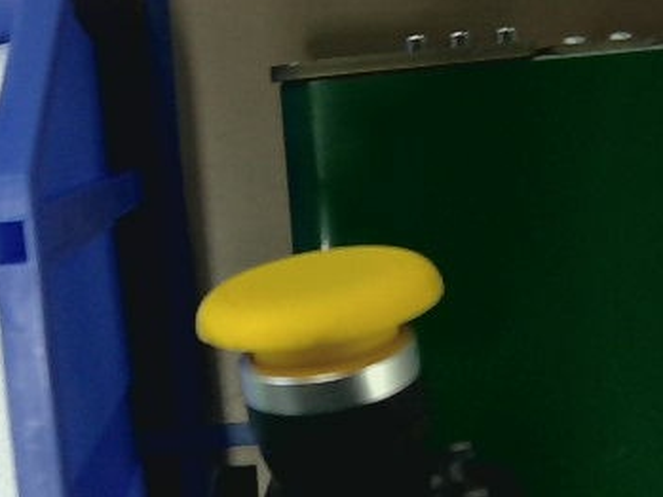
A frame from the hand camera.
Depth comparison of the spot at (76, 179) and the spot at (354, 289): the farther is the spot at (76, 179).
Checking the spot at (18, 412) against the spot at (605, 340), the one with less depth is the spot at (18, 412).
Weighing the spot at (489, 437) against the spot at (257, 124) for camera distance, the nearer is the spot at (489, 437).
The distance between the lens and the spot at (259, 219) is 13.8 inches.
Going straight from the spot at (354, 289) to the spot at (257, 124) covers 8.2 inches.
